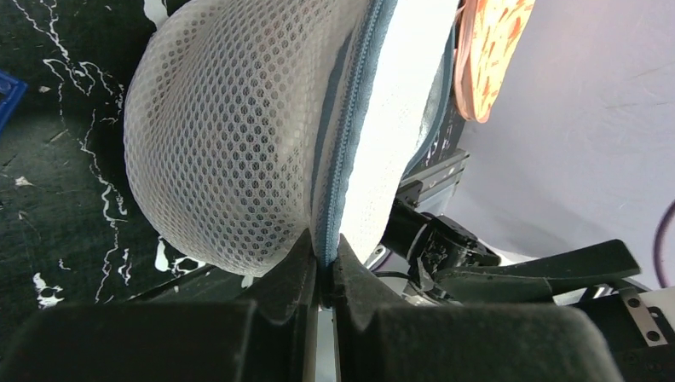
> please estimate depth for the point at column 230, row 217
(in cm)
14.8 cm from the camera.
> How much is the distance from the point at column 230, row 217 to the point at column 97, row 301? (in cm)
13.4 cm or so.
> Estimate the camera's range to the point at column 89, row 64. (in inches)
The point at column 89, row 64 sits about 6.4 in away.
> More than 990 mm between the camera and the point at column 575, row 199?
Nope.
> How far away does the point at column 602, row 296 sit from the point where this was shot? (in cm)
The camera is 23.1 cm from the point at column 602, row 296.
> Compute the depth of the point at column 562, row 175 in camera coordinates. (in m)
0.603 m or so.
